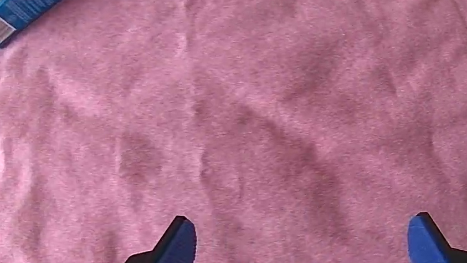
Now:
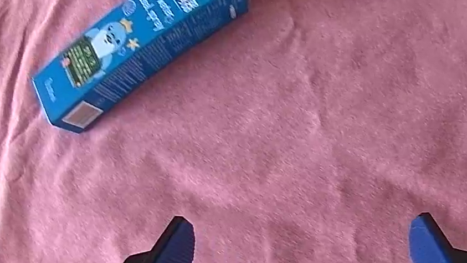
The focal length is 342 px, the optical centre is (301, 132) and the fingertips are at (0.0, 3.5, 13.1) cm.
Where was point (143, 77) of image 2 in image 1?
[50, 1]
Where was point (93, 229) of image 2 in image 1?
out of view
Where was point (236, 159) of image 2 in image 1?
[107, 73]
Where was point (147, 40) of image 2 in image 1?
out of view
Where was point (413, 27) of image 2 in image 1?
out of view
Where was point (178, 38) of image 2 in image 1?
out of view
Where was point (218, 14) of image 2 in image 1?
out of view
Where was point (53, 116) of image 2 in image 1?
out of view
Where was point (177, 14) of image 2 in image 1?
out of view
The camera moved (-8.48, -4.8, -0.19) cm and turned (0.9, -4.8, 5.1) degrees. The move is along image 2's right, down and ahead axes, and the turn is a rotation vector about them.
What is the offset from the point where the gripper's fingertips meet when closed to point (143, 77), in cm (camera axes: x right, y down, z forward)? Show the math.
In image 1: (50, 1)
Lens distortion: too large to triangulate
Depth by eye: about 24.1 cm
Right of the camera: about -12.2 cm
Down from the camera: about -4.2 cm
Offset = (right, down, depth) - fingertips = (-12.2, -4.2, 24.1) - (0.0, 3.5, 13.1) = (-12.2, -7.7, 11.0) cm
Would closing now pinch that exact spot? no
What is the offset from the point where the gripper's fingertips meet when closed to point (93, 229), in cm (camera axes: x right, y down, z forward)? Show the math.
In image 1: out of view, so can't triangulate
Depth by eye: about 22.2 cm
Right of the camera: about -16.2 cm
Down from the camera: about 7.6 cm
Offset = (right, down, depth) - fingertips = (-16.2, 7.6, 22.2) - (0.0, 3.5, 13.1) = (-16.2, 4.1, 9.1) cm
Would closing now pinch that exact spot? no
